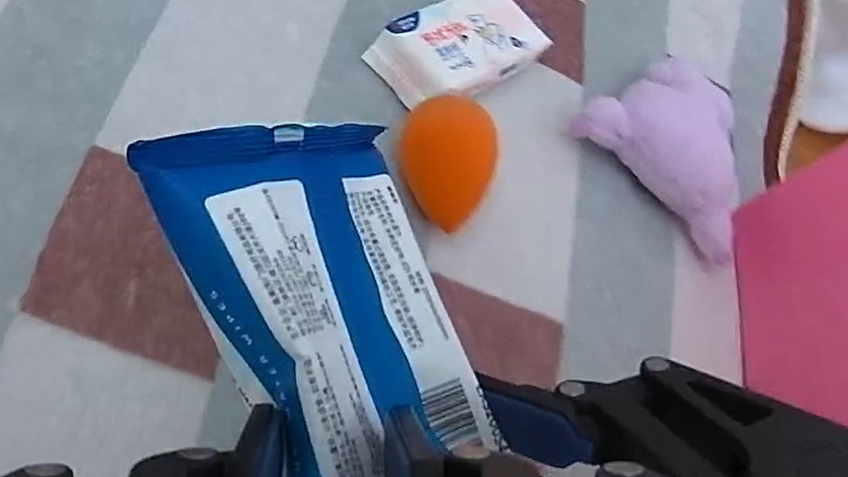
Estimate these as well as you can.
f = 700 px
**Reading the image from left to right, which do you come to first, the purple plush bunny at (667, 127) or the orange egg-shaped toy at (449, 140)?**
The orange egg-shaped toy

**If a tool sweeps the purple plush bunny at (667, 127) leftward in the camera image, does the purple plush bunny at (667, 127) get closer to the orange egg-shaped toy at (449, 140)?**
Yes

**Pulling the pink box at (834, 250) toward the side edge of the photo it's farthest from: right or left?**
Left

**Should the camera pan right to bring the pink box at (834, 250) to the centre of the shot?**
Yes

